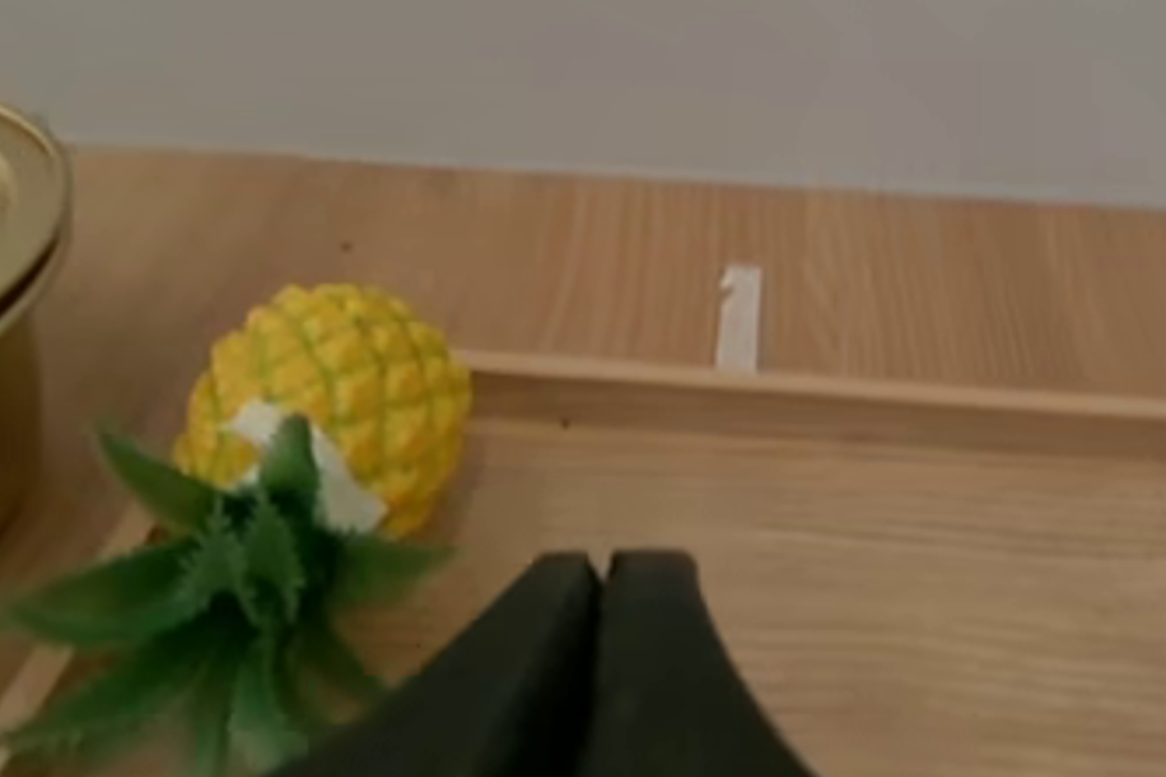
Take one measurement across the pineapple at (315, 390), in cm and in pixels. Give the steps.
True size ≈ 5.6 cm
Opposite edges: (209, 358), (464, 436)
Apparent size = √((464 − 209)² + (436 − 358)²) = 267 px
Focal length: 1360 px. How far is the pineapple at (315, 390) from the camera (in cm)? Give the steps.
Depth = focal length × true size / apparent size = 1360 × 5.6 / 267 = 28.5 cm
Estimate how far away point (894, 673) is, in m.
0.291
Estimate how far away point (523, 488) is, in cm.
33.5
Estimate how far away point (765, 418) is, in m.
0.354
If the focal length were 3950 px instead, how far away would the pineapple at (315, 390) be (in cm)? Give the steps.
Depth = focal length × true size / apparent size = 3950 × 5.6 / 267 = 82.8 cm
